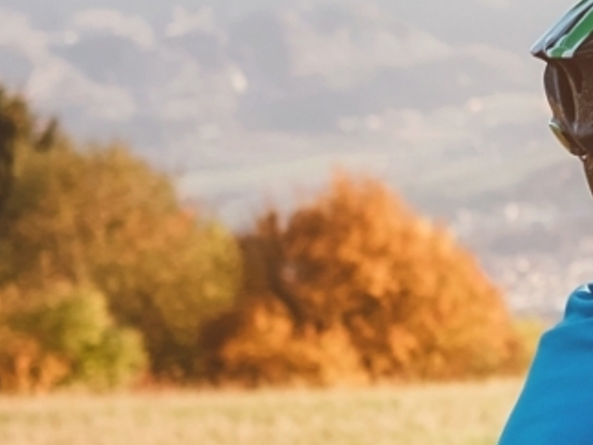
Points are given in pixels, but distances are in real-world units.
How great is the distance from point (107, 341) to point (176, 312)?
2.86 metres

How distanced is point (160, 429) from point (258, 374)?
30699 mm

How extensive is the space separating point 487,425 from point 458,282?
3511 centimetres

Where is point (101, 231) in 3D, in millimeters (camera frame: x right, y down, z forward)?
(-5381, 247, 63708)

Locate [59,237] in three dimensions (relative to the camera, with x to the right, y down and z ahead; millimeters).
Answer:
(-6635, 405, 64632)

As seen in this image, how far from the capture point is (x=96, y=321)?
188ft

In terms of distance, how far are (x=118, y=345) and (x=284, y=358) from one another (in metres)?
4.45

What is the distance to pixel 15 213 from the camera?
66.2 m

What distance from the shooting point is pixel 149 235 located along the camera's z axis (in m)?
63.0

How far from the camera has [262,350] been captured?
5703cm

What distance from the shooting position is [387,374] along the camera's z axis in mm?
57785

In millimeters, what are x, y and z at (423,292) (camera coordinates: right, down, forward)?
(3447, 1868, 59033)

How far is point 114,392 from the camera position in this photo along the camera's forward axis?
5070 centimetres

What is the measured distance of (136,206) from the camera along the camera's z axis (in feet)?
212

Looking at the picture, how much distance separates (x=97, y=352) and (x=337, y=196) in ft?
24.9

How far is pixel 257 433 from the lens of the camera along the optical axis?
2488 cm

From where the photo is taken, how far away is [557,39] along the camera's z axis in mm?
2212

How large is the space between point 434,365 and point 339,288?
3.41 m
